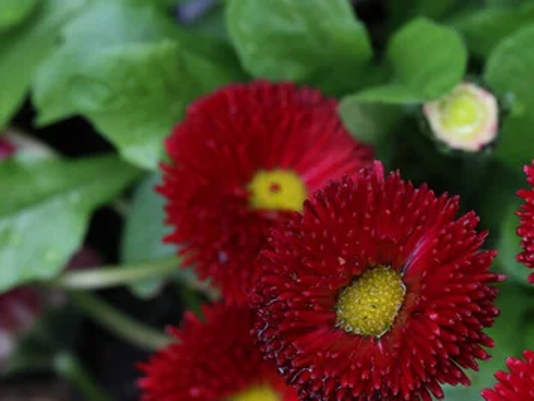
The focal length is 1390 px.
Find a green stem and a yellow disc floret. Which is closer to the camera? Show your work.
Green stem: pixel (115, 274), depth ≈ 33.1 cm
Yellow disc floret: pixel (371, 302), depth ≈ 22.3 cm
Depths: 22.3 < 33.1
Closer: yellow disc floret
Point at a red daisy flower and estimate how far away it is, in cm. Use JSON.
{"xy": [374, 297], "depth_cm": 22.4}
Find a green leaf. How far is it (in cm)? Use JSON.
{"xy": [141, 96], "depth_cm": 29.6}
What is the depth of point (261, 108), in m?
0.265
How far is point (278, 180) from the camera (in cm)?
26.8
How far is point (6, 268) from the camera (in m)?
0.317
